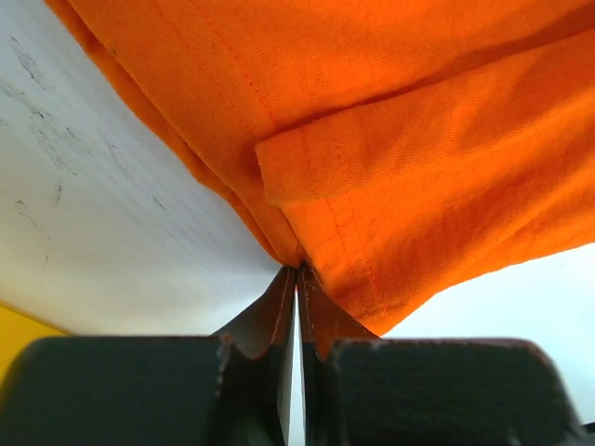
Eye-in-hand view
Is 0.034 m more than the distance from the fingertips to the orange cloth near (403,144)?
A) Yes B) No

B

